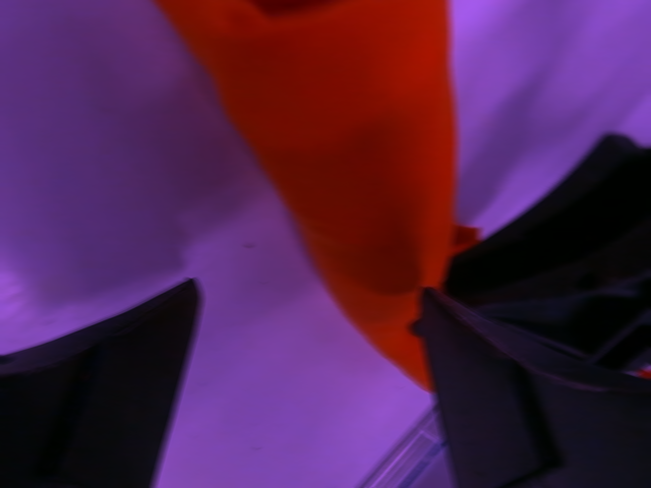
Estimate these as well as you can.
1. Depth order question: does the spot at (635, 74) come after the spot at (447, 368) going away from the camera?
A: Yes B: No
A
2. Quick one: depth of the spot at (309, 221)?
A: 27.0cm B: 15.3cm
B
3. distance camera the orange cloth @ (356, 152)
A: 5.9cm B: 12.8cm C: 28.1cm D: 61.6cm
B
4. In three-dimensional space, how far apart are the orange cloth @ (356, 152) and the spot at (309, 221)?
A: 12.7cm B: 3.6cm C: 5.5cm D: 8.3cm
B
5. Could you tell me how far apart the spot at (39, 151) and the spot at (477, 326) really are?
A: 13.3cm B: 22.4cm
A
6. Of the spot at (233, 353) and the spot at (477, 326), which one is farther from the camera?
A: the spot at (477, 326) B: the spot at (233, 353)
B
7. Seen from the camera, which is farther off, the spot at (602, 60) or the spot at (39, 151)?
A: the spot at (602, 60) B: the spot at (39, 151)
A
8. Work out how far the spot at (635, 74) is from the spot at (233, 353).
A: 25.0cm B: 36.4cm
B
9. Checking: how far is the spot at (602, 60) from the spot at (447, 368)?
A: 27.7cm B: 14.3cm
A
